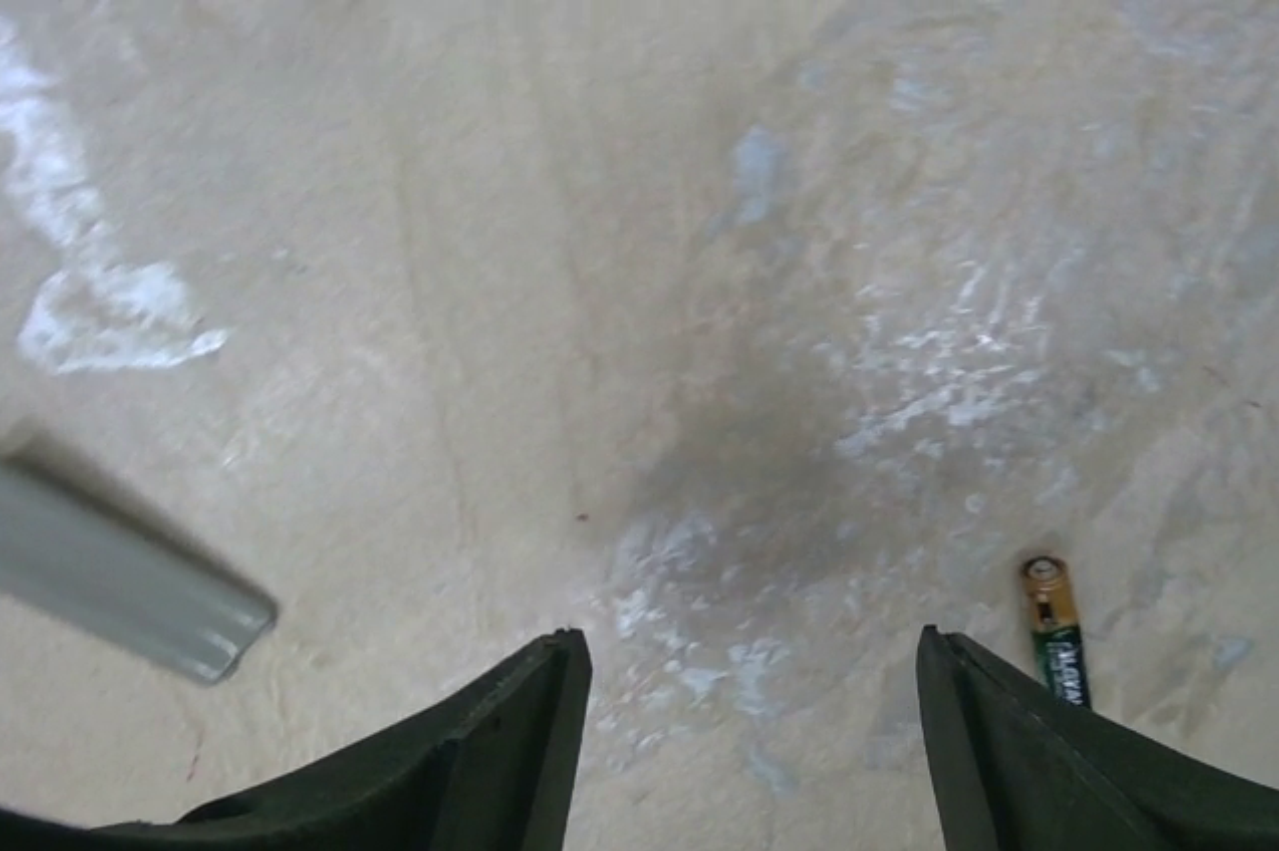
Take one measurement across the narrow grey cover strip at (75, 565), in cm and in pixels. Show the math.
Actual size ≈ 2.3 cm
Endpoints: (53, 615), (106, 500)
Apparent size = sqrt((106 - 53)^2 + (615 - 500)^2) = 127 px
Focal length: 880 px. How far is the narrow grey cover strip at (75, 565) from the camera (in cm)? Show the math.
Distance from the camera = focal length * actual size / apparent size = 880 * 2.3 / 127 = 15.9 cm
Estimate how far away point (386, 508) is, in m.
0.166
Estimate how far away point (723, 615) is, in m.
0.182
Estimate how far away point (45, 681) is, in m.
0.171
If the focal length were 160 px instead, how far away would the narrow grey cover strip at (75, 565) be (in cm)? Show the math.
Distance from the camera = focal length * actual size / apparent size = 160 * 2.3 / 127 = 2.9 cm
